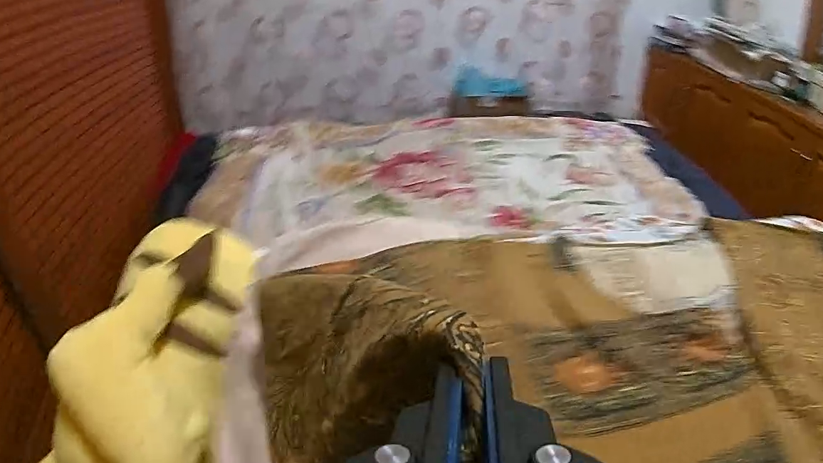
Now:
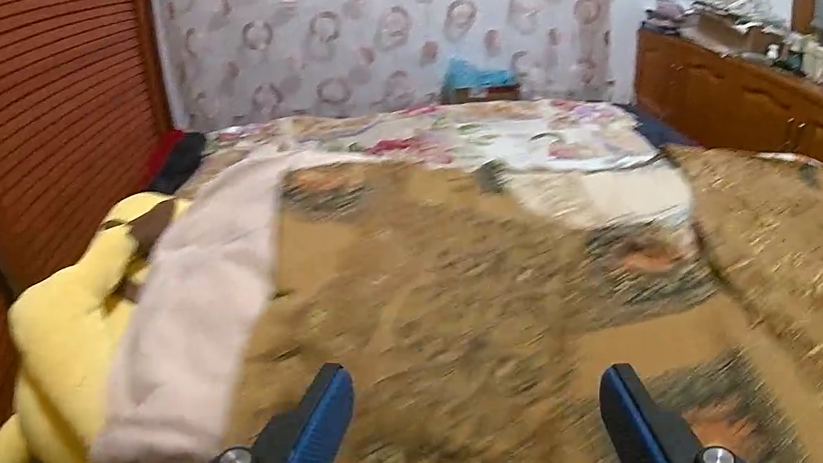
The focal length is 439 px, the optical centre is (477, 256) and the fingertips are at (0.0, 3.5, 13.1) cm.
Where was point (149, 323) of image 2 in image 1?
[244, 395]
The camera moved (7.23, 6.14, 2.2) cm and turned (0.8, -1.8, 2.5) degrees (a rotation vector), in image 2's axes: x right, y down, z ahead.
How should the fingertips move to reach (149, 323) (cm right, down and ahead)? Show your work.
Match in image 1: (244, 395)
Lens distortion: too large to triangulate
Depth ≈ 19.6 cm
Right of the camera ≈ -18.6 cm
Down from the camera ≈ 3.8 cm
From the fingertips = (right, down, depth) - fingertips = (-18.6, 3.8, 19.6) - (0.0, 3.5, 13.1) = (-18.6, 0.3, 6.5) cm
Is that point where the fingertips would close? no
